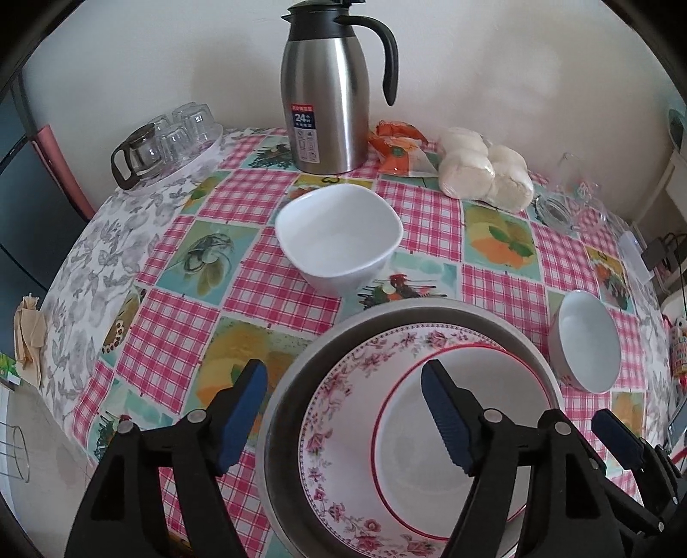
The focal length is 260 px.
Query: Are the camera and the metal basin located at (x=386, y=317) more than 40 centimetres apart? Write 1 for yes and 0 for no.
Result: 0
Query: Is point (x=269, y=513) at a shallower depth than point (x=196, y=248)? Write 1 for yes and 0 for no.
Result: 1
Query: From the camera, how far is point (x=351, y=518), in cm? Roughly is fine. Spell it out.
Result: Thirteen centimetres.
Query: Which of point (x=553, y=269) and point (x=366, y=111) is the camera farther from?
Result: Point (x=366, y=111).
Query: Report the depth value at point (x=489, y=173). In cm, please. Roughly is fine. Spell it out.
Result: Twenty-eight centimetres.
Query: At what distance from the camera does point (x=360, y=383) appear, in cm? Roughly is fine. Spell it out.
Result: Nineteen centimetres.
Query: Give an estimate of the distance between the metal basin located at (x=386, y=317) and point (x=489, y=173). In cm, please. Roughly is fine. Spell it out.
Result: Twenty-six centimetres.
